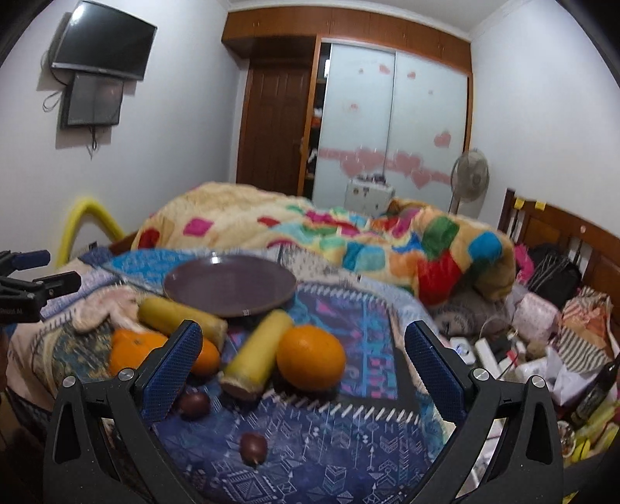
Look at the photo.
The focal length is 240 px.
> What's the spatial distance between the surface at (193, 91) and the surface at (464, 277), in millimetres?
It's about 2317mm.
> At what distance from the camera does the surface at (292, 185) appear, in millimetres?
Roughly 2688mm.
> Which of these two is further from the camera: the surface at (341, 289), the surface at (154, 106)?
That's the surface at (154, 106).
> Measure how far the surface at (154, 106) and the surface at (446, 268) are from each other. Use millimetres.
Close to 1937mm.
> What depth does the camera see the surface at (193, 91) at, in millimetres?
Somewhere near 1585mm.
> Tell me how far into the scene the surface at (446, 268) sits, measured from the camera. Use millimetres.
Close to 552mm.
> How far does the surface at (464, 277) lie from the point of view of this shot, in millimetres?
I'd say 513mm.
